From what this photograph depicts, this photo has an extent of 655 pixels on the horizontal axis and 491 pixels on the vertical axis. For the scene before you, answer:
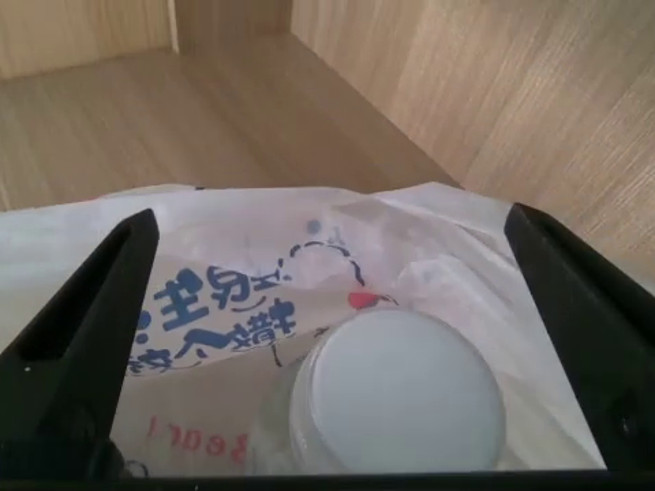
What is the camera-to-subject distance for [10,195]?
333 millimetres

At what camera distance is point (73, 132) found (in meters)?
0.38

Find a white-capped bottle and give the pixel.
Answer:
(399, 396)

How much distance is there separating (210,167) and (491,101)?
8.96 inches

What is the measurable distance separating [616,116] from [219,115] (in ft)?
1.03

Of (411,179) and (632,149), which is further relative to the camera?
(411,179)

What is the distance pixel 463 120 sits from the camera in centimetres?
34.9

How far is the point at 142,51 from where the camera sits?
462mm

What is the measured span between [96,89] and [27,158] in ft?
0.34

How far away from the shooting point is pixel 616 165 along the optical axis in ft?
0.92

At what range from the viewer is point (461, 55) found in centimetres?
32.7

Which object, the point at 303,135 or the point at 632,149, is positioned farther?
the point at 303,135

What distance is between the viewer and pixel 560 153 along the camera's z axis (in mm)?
301

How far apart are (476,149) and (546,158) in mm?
53

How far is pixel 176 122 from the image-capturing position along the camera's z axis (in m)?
0.41

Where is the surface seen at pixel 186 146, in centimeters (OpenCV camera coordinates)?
(-12.7, -8.9, 39.0)

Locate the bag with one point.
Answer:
(10, 287)

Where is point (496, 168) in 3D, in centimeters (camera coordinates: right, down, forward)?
(12.4, -5.7, 34.0)
